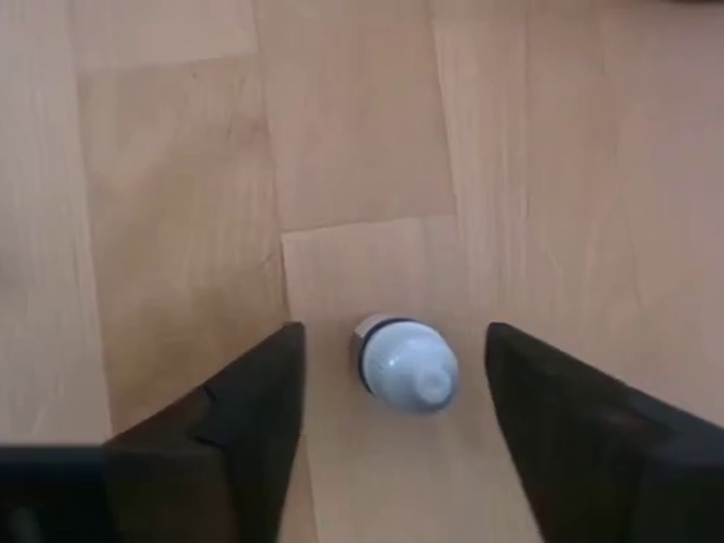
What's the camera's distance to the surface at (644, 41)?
14.5 cm.

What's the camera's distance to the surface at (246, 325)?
12.7 cm.

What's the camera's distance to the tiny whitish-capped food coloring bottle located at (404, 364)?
9.5 cm.

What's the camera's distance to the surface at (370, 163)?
13.4 cm.

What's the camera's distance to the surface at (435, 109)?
13.7 cm.

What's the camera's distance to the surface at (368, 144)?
13.4 cm.

